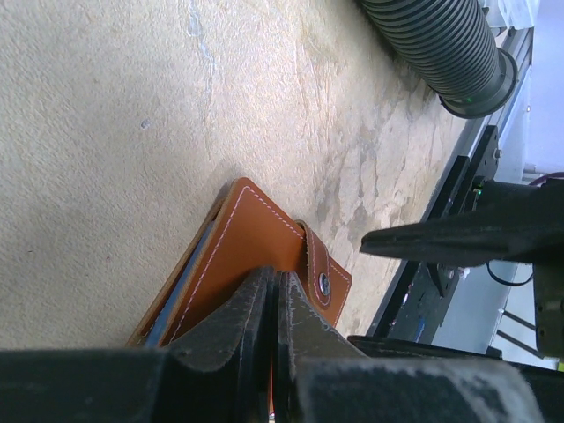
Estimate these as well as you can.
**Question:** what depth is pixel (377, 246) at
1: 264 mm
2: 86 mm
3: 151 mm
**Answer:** 3

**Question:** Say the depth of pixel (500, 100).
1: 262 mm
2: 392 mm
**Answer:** 1

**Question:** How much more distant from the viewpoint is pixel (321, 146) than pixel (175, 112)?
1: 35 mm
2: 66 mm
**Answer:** 2

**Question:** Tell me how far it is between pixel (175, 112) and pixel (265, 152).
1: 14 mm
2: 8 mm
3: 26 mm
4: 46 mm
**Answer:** 4

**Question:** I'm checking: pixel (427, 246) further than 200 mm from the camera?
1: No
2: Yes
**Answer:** 1

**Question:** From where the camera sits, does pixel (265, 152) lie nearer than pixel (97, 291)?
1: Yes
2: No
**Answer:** 2

